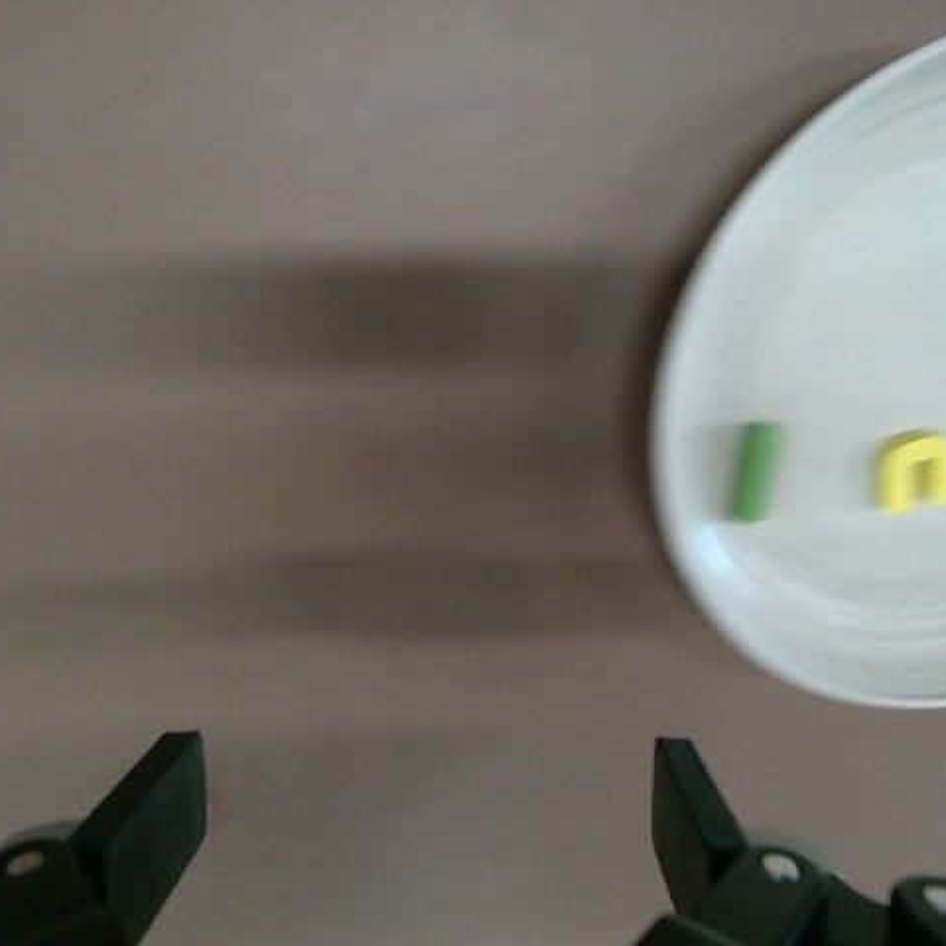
<question>gripper-frame offset to the yellow letter at (x=921, y=462) in cm?</question>
<answer>Right by 14.6 cm, up by 5.5 cm, forward by 7.6 cm.</answer>
<question>sideways + vertical offset from gripper axis to the plate at (x=895, y=306)
Use cm.</question>
<answer>Right by 13.2 cm, up by 10.2 cm.</answer>
<question>What is the projected distance from the fingertips to the plate at (x=895, y=306) along the approach direction in cm?</question>
<answer>6.9 cm.</answer>
